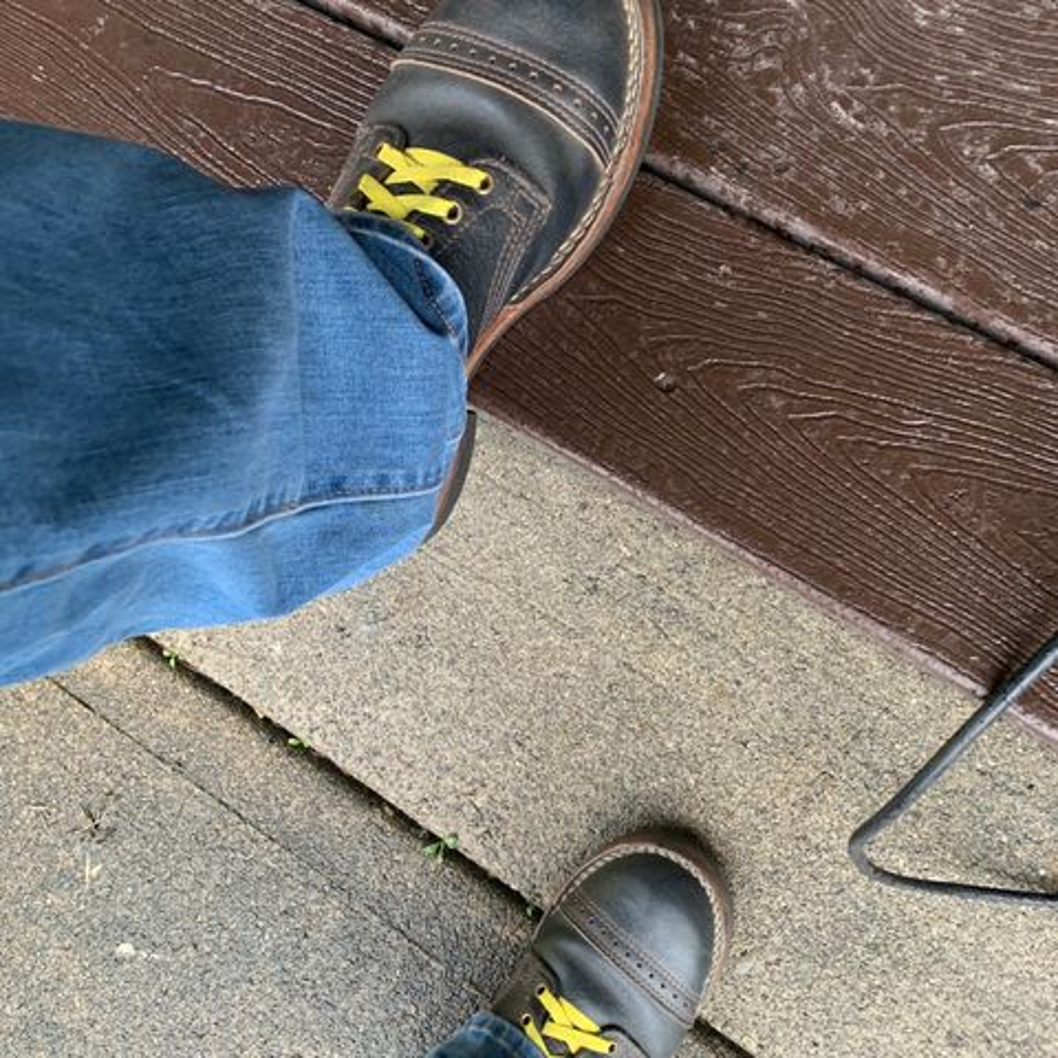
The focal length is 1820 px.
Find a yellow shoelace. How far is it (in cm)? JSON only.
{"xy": [422, 181], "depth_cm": 73.3}
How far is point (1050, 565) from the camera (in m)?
0.723
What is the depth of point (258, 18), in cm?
77.4
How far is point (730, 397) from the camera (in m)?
0.746
